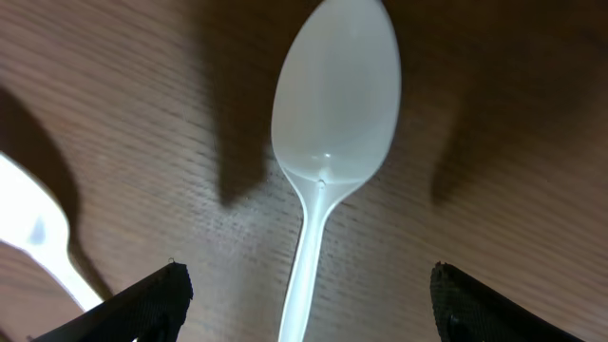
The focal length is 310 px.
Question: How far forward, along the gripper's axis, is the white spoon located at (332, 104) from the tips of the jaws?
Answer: Estimated 0.020 m.

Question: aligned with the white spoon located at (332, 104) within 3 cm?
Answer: No.

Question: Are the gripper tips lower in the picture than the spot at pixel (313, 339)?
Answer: No.

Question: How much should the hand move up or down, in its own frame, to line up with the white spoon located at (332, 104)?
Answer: Move 0.050 m up.

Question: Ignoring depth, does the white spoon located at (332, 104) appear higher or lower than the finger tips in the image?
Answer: The white spoon located at (332, 104) is higher in the image.

